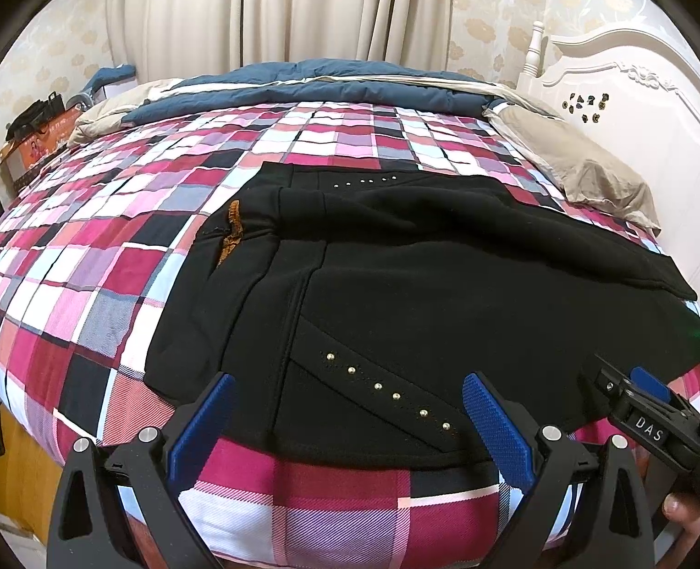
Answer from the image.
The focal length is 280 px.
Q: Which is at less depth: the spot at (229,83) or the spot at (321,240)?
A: The spot at (321,240)
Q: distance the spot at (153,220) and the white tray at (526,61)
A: Can't see any white tray
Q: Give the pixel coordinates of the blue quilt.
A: (303,90)
